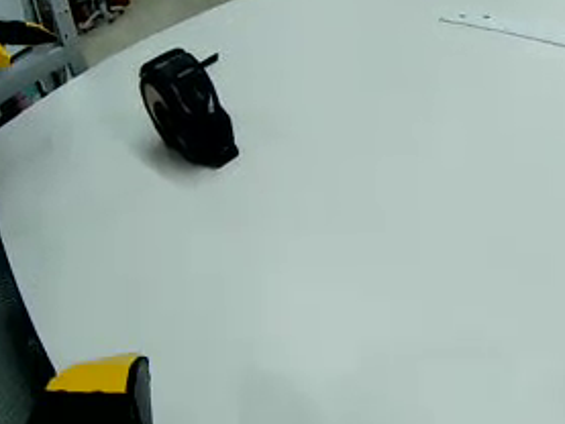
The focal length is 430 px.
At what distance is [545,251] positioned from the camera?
219mm

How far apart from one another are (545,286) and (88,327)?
0.281 meters

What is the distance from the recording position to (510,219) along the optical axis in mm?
245

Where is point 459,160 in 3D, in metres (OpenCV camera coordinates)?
(0.130, -0.038, 0.297)

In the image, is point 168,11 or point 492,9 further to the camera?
point 168,11

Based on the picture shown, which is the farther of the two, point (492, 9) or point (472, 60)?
point (492, 9)

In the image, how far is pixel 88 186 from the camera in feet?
1.259

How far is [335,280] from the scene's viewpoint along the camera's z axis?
0.812ft

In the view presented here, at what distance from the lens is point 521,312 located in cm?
19.8

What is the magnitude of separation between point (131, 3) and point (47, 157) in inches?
188.26

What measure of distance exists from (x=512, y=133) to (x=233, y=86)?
11.85 inches

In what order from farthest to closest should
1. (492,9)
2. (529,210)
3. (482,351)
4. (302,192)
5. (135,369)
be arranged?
(492,9) > (302,192) > (529,210) > (482,351) > (135,369)

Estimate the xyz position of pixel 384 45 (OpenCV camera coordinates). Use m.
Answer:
(0.116, -0.198, 0.475)

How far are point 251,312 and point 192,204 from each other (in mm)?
116

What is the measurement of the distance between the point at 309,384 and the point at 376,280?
7.3 cm

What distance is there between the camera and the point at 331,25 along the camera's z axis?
562 millimetres

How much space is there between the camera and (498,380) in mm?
177

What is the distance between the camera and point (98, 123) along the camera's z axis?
0.482m

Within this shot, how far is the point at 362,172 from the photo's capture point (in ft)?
1.025

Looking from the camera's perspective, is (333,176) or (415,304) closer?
(415,304)

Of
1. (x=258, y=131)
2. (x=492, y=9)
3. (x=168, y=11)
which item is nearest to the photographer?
(x=258, y=131)

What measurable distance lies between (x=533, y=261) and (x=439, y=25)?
0.404 meters

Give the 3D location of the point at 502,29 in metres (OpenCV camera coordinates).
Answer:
(0.275, -0.235, 0.463)
